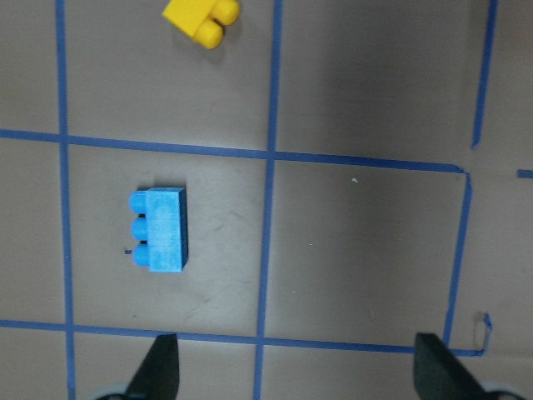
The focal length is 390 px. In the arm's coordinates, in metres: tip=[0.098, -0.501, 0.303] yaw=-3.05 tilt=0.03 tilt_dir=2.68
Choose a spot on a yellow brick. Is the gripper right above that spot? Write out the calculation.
Yellow brick: pixel (204, 17)
Where the gripper would land: (274, 216)
Error right in the image ≈ -0.070 m
Error up in the image ≈ 0.216 m
Image right, in the arm's axes = (cos(yaw), sin(yaw)) = (cos(-3.05), sin(-3.05)) = (-0.996, -0.091)
Image up, in the arm's axes = (-sin(yaw), cos(yaw)) = (0.091, -0.996)
Move = error right × image right + error up × image up = -0.070 × (-0.996, -0.091) + 0.216 × (0.091, -0.996) = (0.089, -0.209) m
New position = tip + move = (0.098, -0.501) + (0.089, -0.209) = (0.187, -0.710) m
Distance to move = √(0.089² + (-0.209)²) = 0.227 m
Lined up (within 0.02 m)? 0.227 ≥ 0.02, so no
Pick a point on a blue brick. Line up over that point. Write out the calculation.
Blue brick: pixel (162, 229)
Where the gripper would land: (274, 216)
Error right in the image ≈ -0.126 m
Error up in the image ≈ -0.006 m
Image right, in the arm's axes = (cos(yaw), sin(yaw)) = (cos(-3.05), sin(-3.05)) = (-0.996, -0.091)
Image up, in the arm's axes = (-sin(yaw), cos(yaw)) = (0.091, -0.996)
Move = error right × image right + error up × image up = -0.126 × (-0.996, -0.091) + (-0.006) × (0.091, -0.996) = (0.125, 0.017) m
New position = tip + move = (0.098, -0.501) + (0.125, 0.017) = (0.223, -0.484) m
Distance to move = √(0.125² + 0.017²) = 0.126 m
Lined up to begin with (within 0.02 m)? 0.126 ≥ 0.02, so no
